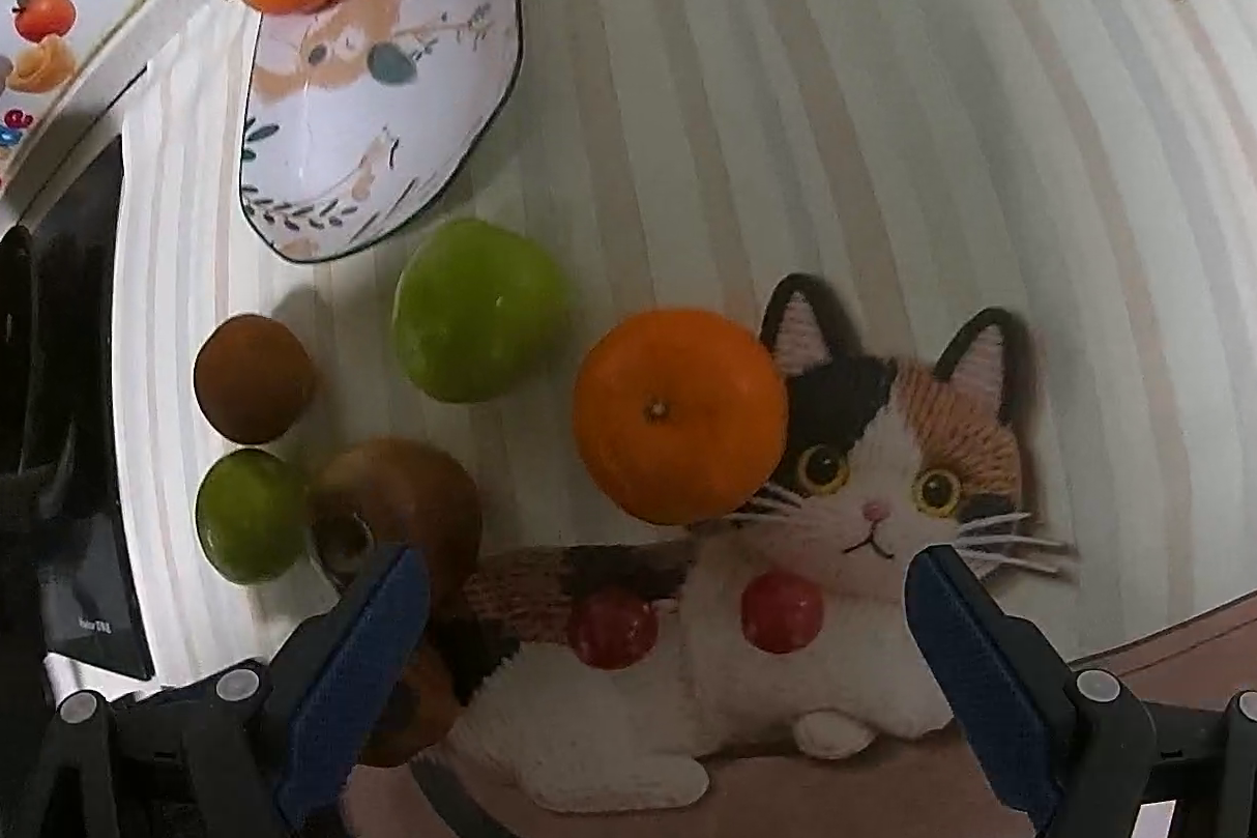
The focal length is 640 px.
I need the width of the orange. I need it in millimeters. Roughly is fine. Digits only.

61

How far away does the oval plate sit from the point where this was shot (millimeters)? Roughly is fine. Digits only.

250

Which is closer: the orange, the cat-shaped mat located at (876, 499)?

orange

